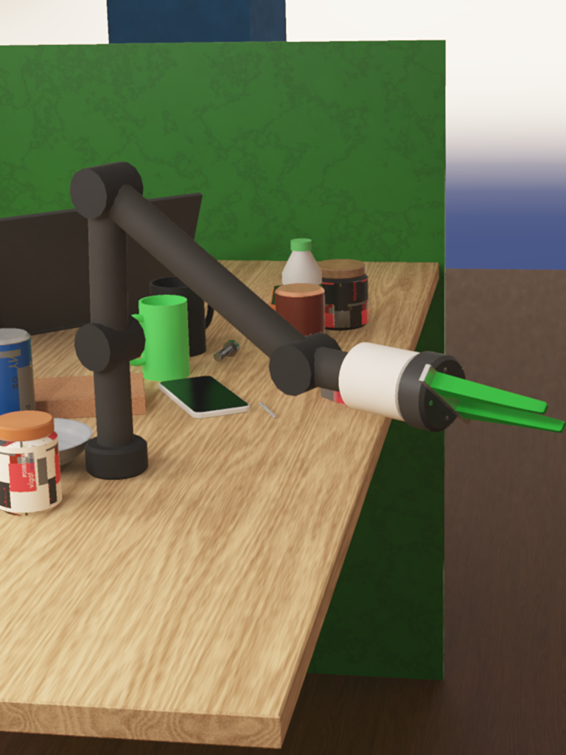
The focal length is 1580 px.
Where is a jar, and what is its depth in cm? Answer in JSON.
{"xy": [29, 464], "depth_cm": 164.5}
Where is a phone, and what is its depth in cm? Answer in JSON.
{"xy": [203, 397], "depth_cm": 203.9}
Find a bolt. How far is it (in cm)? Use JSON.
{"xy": [228, 350], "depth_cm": 223.3}
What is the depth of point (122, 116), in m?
2.854
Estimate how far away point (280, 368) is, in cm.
161.7
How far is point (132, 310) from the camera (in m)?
2.480
